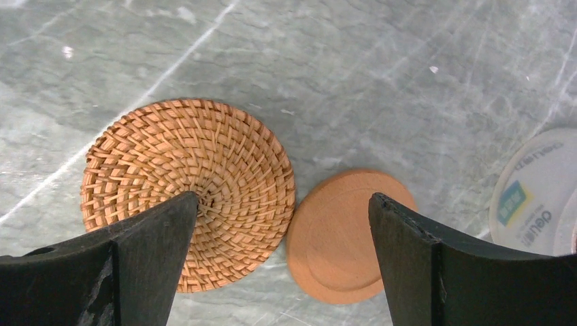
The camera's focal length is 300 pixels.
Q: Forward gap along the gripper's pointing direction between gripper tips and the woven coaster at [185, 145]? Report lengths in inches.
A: 0.7
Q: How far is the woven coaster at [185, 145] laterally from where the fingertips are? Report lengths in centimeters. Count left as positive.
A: 4.7
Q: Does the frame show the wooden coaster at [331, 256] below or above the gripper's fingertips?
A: below
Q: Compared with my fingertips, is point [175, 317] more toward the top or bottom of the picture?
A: bottom
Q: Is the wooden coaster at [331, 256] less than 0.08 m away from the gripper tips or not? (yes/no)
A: yes
